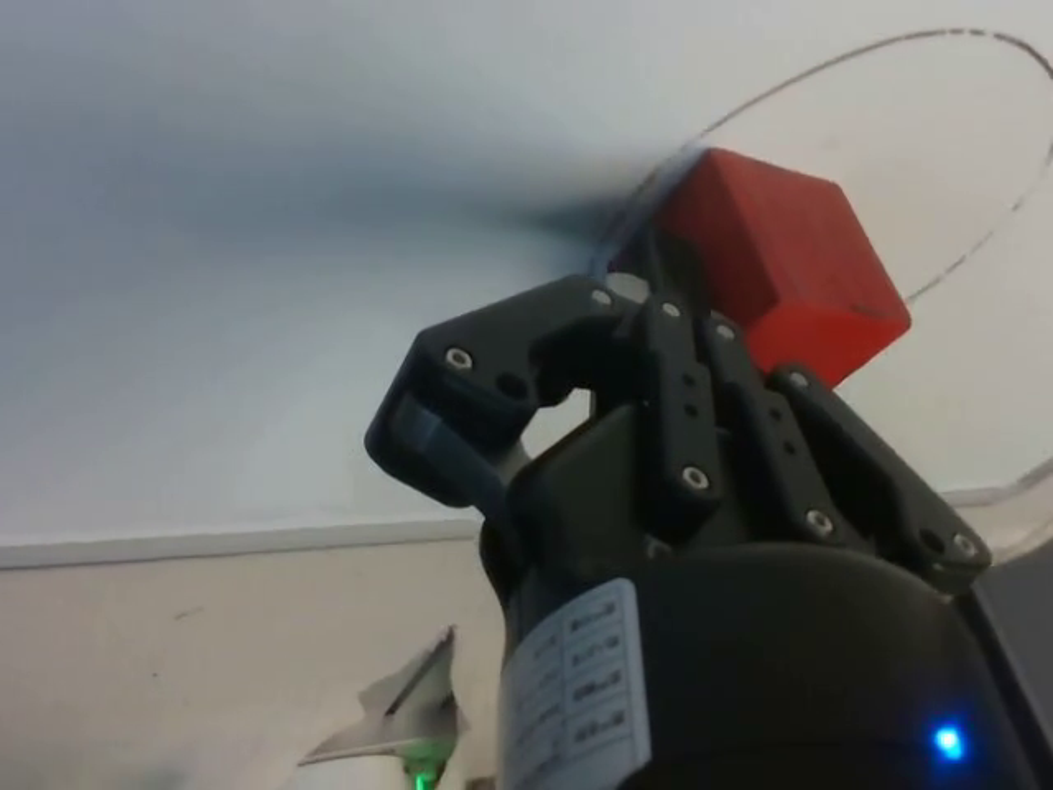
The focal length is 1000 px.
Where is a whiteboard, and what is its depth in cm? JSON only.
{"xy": [249, 247], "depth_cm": 25.3}
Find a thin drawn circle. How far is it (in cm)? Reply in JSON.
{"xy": [971, 148], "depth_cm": 28.7}
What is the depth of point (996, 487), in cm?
57.0
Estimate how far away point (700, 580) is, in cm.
11.6
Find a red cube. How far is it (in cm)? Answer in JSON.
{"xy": [782, 254], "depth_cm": 23.2}
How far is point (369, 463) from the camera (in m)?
0.367
